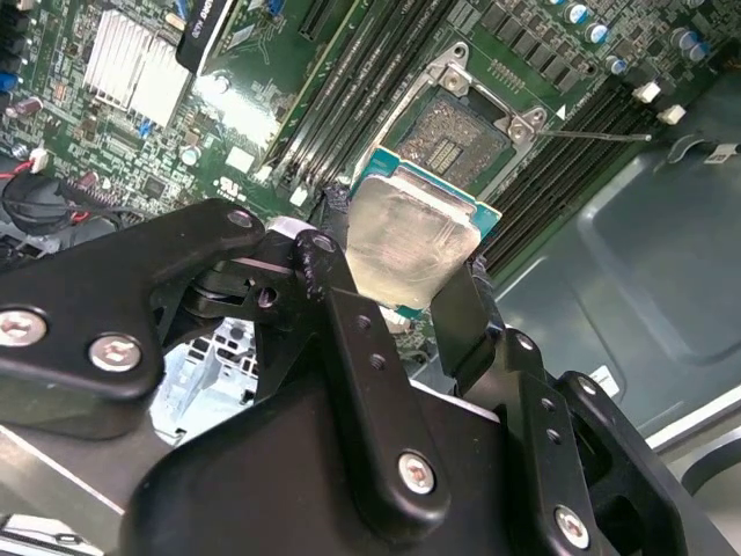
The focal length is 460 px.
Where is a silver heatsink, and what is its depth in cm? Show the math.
Pixel: (134, 74)
Endpoints: (120, 108), (150, 32)
Size in pixels = sqrt((150 - 120)^2 + (108 - 32)^2) = 82 px
Actual size ≈ 4.3 cm
Depth = focal length * actual size / size in pixels = 460 * 4.3 / 82 = 24.1 cm
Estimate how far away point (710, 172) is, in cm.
22.0
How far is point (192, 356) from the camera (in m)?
0.321
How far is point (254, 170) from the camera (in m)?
0.268
